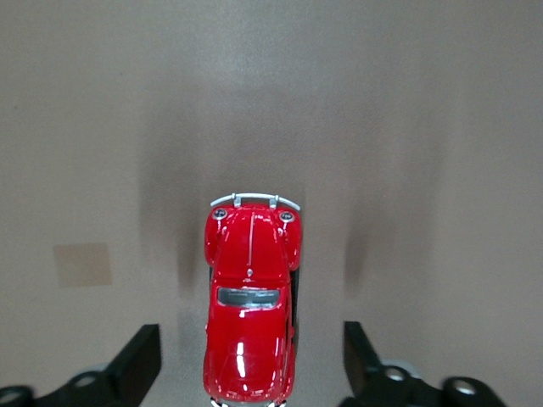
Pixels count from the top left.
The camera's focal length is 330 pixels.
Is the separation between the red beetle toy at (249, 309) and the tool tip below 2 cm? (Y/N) N
